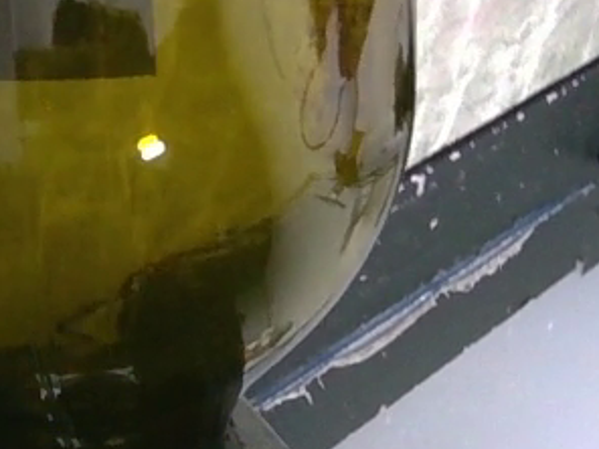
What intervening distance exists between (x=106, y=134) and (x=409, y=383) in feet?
1.182

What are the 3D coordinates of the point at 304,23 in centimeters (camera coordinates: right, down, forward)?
(0.0, -1.8, 8.3)

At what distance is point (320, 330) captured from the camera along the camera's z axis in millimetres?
359

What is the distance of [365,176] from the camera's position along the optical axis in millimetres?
98

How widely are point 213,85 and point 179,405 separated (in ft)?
0.118

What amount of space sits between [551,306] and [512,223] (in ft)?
0.284

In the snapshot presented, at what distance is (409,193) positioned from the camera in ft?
1.193

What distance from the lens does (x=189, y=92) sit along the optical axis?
7.6 centimetres

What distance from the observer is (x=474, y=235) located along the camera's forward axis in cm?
40.8

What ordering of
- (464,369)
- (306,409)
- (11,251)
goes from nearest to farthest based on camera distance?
1. (11,251)
2. (306,409)
3. (464,369)

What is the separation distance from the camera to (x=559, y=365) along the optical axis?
0.533 m

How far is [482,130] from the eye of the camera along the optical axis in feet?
1.257

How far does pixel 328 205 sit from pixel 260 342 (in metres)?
0.017

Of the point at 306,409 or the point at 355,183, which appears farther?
the point at 306,409

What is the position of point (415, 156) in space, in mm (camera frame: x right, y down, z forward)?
(44, -26, 357)

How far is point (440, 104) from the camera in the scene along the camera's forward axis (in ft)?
1.163

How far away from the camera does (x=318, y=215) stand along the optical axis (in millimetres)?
92

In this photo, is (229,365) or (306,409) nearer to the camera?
(229,365)

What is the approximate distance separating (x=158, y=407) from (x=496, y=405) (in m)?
0.434

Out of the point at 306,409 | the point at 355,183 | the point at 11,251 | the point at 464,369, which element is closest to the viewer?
the point at 11,251

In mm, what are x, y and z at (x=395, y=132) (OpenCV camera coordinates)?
(10, -10, 102)

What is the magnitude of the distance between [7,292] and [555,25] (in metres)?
0.346

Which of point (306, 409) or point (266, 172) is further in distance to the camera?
point (306, 409)
